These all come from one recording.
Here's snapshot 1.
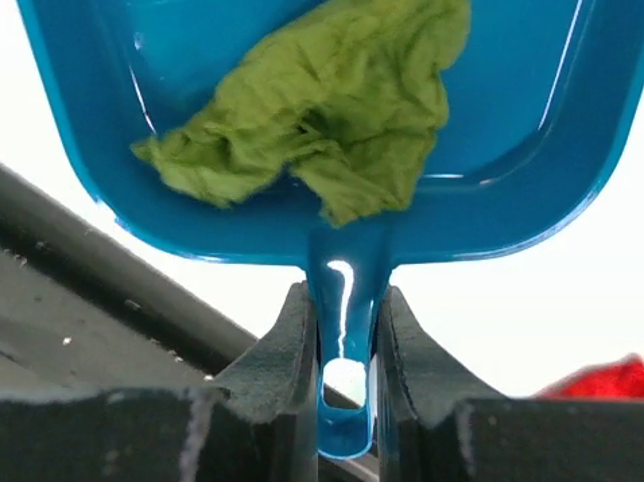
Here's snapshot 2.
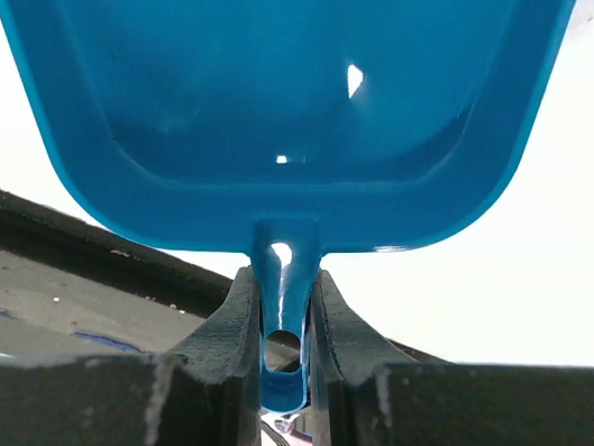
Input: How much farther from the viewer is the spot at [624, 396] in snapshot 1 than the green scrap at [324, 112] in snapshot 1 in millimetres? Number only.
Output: 273
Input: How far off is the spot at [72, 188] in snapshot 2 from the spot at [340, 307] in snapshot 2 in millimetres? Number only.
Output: 73
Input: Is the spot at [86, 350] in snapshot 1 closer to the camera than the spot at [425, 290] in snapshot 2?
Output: No.
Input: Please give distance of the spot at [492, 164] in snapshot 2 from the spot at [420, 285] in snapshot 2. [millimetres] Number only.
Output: 122
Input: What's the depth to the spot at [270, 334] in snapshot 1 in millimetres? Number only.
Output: 105
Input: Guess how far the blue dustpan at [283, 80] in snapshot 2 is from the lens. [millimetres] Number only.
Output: 120
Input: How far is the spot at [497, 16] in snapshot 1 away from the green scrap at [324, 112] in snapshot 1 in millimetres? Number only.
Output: 45
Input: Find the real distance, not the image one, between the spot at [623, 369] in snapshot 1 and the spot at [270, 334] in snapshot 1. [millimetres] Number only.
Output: 391
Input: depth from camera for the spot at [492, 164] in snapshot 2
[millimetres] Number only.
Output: 116
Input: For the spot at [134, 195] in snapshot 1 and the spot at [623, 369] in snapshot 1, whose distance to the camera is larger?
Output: spot at [623, 369] in snapshot 1
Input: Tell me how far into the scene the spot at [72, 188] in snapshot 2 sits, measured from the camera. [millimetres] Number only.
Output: 110
